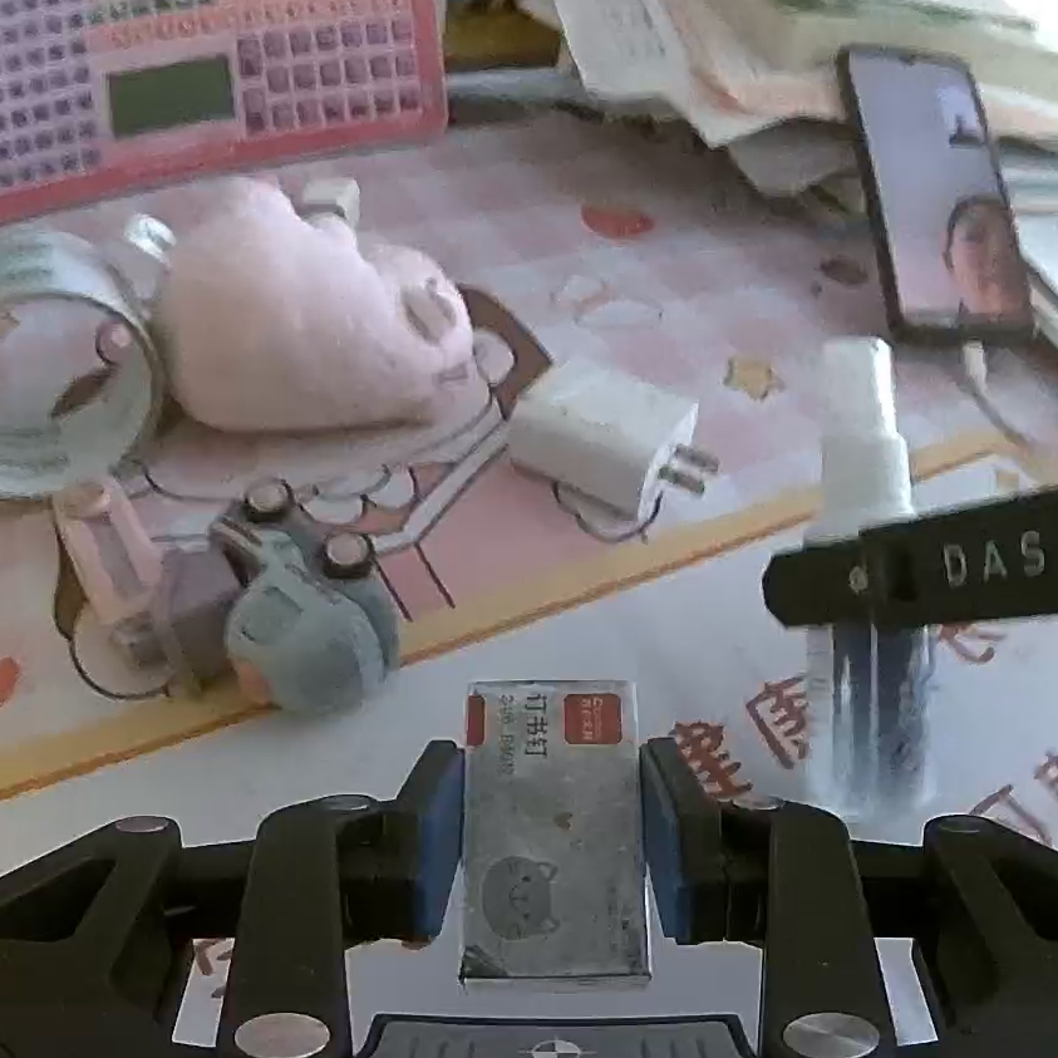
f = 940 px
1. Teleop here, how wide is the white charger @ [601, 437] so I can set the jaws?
Roughly 44 millimeters.
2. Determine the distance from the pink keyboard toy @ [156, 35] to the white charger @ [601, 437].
Roughly 352 millimeters.
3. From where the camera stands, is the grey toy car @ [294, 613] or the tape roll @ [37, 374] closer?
The grey toy car.
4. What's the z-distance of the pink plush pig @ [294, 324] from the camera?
Roughly 277 millimeters.
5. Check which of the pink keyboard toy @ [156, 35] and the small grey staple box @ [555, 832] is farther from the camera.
The pink keyboard toy.
